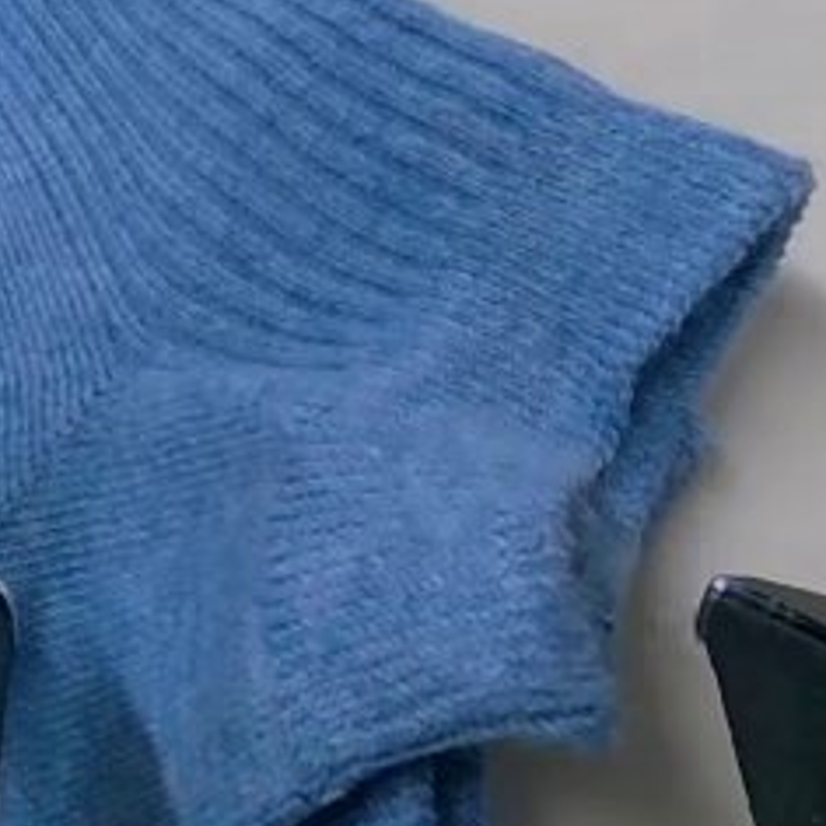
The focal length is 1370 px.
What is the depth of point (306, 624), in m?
0.098
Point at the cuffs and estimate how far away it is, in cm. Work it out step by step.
Position in the image: (463, 449)
Endpoints: (342, 382), (663, 502)
Size in the image = sqrt((663 - 342)^2 + (502 - 382)^2) = 343 px
True size: about 2.8 cm
Depth = focal length * true size / size in the image = 1370 * 2.8 / 343 = 11.2 cm
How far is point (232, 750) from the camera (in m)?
0.099
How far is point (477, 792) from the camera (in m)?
0.099
